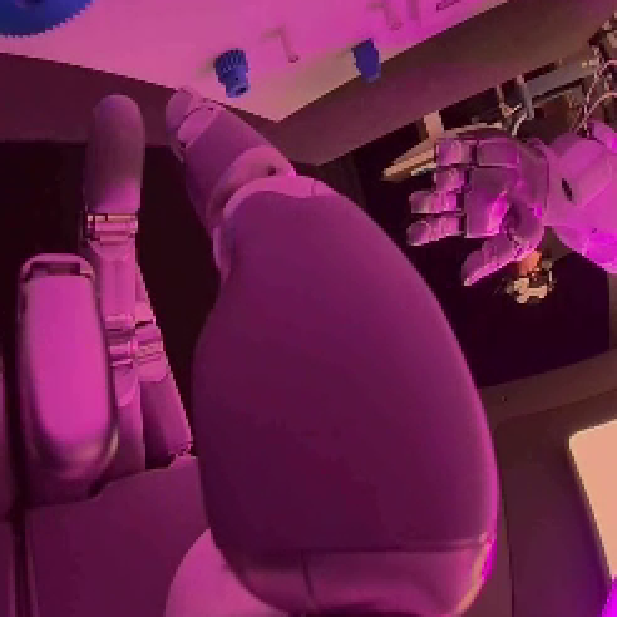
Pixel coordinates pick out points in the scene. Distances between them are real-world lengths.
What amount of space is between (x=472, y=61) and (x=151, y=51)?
0.409 meters

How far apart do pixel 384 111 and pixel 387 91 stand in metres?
0.091

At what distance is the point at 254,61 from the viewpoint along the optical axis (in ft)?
0.676

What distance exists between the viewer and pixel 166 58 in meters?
0.157

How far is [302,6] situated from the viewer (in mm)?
168

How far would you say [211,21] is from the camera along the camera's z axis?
146 mm

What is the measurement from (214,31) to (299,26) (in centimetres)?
6.1

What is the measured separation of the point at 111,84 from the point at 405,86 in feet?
1.191

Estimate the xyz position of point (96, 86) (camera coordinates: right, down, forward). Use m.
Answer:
(-0.114, -0.102, 0.146)

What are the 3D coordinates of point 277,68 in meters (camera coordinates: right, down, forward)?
(-0.016, -0.144, 0.231)

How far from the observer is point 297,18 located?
0.178 meters

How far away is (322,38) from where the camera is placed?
0.213 metres

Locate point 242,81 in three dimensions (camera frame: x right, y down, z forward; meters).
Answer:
(-0.036, -0.112, 0.187)

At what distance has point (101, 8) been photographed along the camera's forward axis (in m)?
0.099

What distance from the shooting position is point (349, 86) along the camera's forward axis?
335 mm

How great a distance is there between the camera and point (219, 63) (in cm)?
18.1

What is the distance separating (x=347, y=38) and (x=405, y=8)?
47 mm
